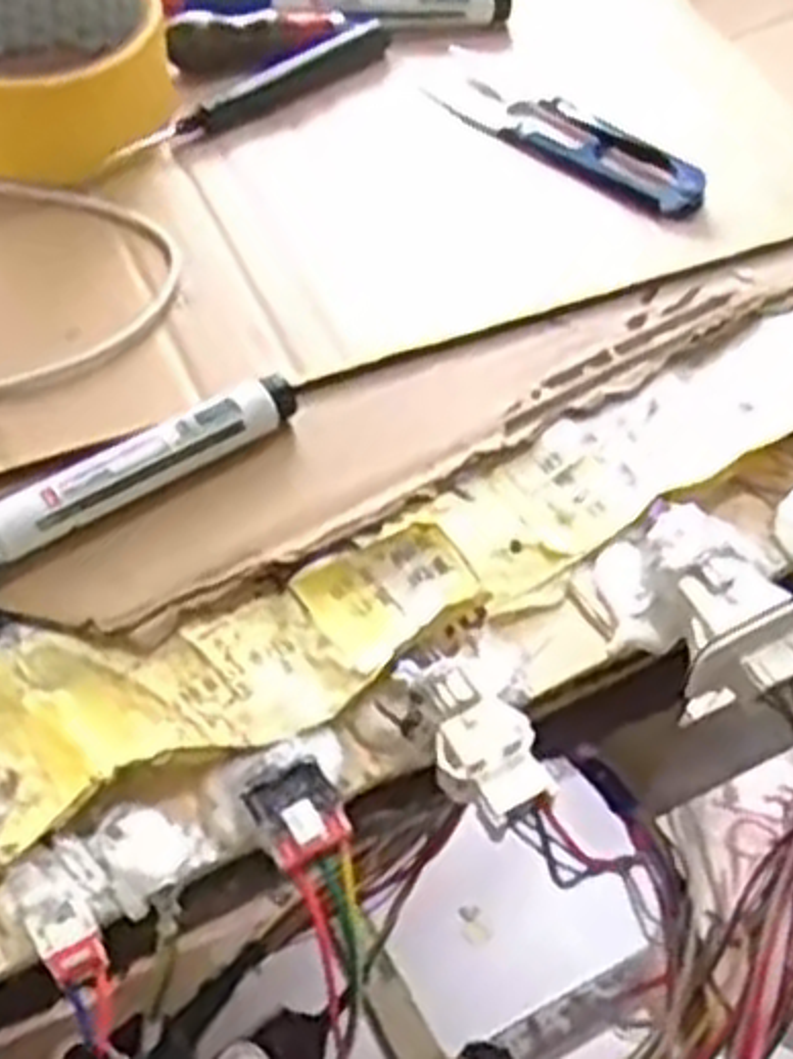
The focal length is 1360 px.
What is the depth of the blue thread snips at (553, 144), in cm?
50.0
